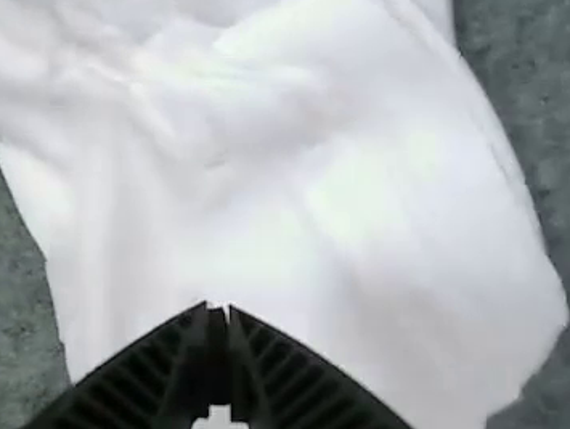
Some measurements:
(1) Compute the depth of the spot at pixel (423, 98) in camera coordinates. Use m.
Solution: 0.160m
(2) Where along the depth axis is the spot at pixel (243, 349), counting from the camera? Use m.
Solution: 0.118m
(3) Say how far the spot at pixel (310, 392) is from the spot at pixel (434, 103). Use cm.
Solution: 8.0cm
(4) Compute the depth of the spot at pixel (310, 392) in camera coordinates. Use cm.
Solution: 10.5cm
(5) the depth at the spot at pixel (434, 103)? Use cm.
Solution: 16.1cm
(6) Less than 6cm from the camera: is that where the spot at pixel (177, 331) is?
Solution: no
